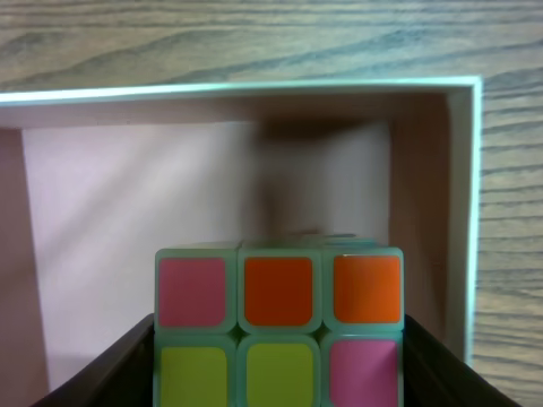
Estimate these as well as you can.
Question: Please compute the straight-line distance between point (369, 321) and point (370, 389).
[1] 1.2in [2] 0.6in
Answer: 2

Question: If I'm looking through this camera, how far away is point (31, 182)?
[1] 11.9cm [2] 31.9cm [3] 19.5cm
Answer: 3

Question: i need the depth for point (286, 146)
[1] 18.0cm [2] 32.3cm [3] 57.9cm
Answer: 1

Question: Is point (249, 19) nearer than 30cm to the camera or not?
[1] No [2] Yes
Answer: 2

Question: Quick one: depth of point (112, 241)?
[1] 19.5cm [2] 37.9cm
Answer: 1

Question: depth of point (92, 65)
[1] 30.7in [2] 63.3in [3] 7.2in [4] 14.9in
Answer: 3

